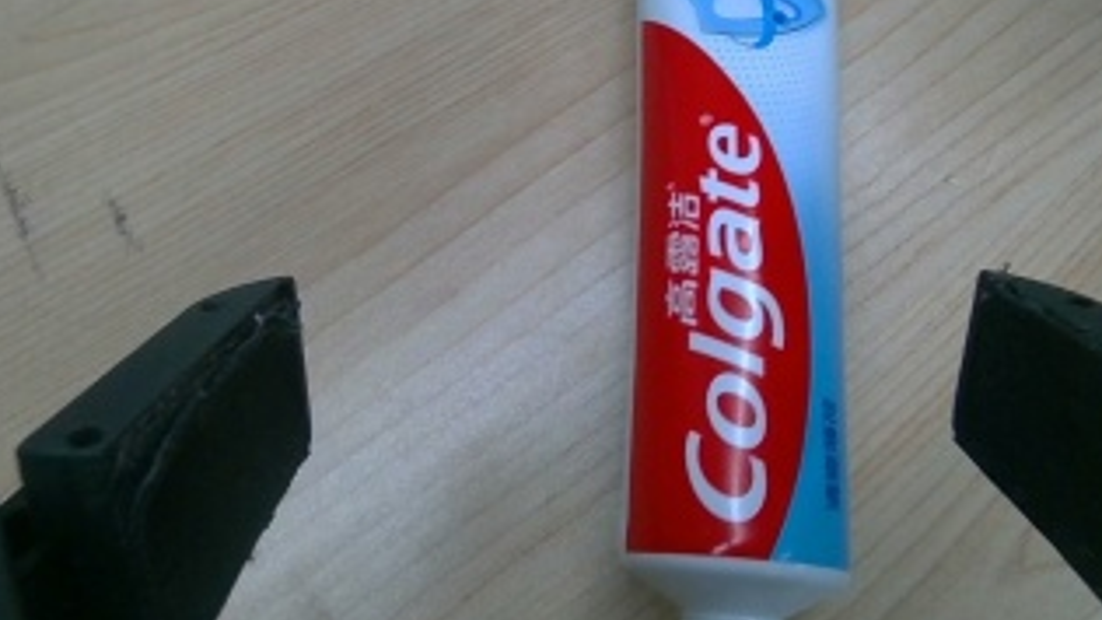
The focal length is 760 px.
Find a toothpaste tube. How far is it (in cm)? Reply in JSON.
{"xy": [736, 516], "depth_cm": 11.5}
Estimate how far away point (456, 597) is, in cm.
14.5
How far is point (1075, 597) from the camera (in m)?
0.139
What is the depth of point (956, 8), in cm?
18.3
